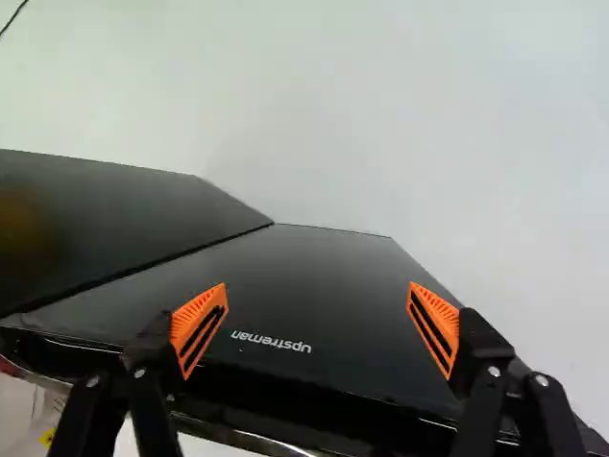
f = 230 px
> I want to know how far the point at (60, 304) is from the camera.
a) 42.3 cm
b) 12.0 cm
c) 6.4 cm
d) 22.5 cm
d)
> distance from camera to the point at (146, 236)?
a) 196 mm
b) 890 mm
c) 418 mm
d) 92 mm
c)
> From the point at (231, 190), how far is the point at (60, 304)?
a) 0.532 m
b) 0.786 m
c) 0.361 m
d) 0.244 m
b)
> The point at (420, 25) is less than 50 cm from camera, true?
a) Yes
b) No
b)
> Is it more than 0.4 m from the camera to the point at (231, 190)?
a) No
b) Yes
b)
